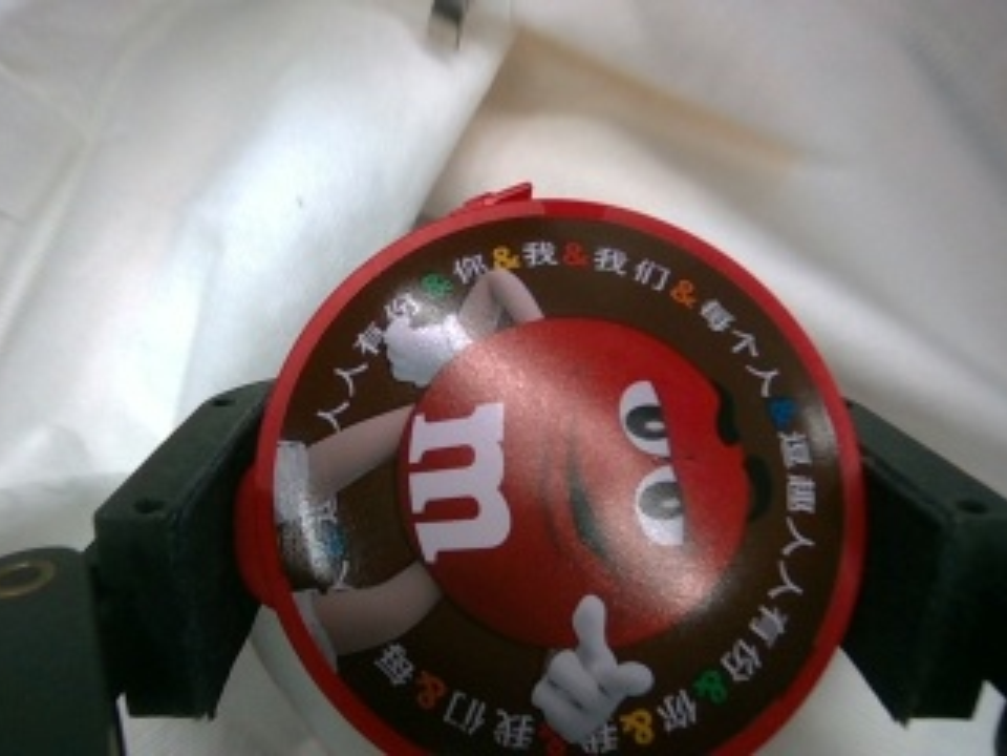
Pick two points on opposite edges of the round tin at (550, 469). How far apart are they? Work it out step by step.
True size ~ 6.7 cm
Edges: (256, 469), (857, 469)
Apparent size = 857 - 256 = 601 px
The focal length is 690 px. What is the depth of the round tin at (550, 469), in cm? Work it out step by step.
Distance from the camera = focal length * true size / apparent size = 690 * 6.7 / 601 = 7.7 cm
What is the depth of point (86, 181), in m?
0.15
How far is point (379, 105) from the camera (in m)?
0.15
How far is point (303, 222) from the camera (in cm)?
13.8
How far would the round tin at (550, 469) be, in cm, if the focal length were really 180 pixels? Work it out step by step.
Distance from the camera = focal length * true size / apparent size = 180 * 6.7 / 601 = 2.0 cm
